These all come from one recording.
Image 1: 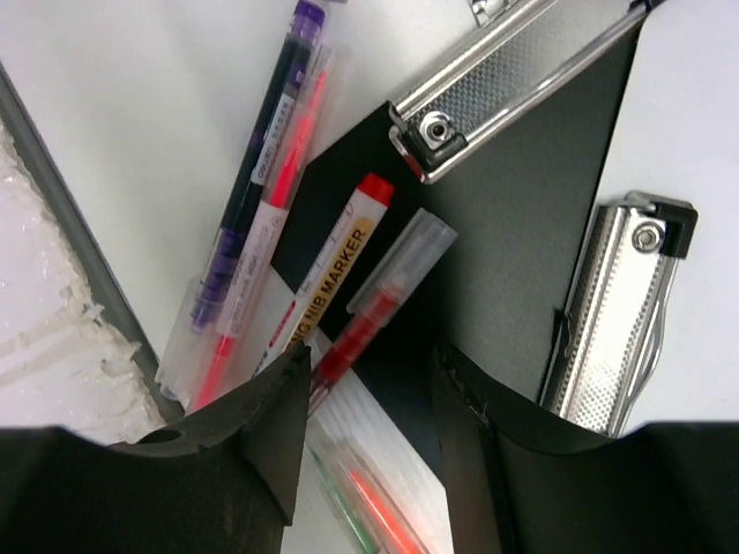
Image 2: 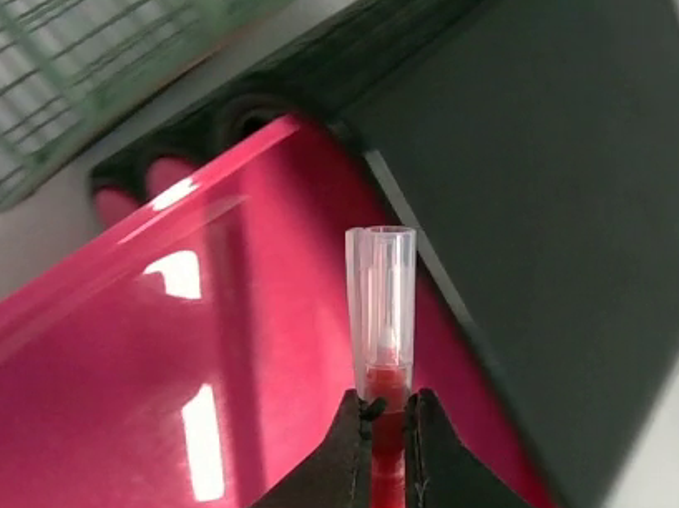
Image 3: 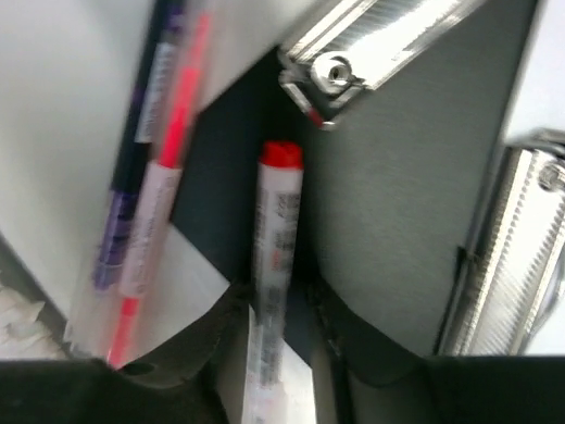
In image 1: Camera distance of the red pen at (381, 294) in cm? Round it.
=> 15 cm
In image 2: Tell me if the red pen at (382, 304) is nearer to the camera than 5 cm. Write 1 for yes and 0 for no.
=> 0
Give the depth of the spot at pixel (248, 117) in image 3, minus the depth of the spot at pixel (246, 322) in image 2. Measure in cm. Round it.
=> -5 cm
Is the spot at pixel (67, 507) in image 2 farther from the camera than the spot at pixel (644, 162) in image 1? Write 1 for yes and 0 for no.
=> 1
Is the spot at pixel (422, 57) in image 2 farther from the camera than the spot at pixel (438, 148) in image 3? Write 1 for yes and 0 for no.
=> 1
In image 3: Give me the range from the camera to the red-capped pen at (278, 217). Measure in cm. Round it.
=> 13 cm
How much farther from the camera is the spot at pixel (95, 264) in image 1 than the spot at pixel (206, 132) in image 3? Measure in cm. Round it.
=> 3 cm
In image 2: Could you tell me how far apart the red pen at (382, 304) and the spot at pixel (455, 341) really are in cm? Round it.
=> 7 cm
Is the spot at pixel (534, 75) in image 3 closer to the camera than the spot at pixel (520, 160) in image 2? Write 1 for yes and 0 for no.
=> 1
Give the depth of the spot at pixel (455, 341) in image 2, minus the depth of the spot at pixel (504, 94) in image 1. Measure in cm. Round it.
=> 4 cm
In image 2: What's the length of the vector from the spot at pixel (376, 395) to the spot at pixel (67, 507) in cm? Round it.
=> 10 cm
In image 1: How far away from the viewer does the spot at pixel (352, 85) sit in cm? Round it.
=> 15 cm
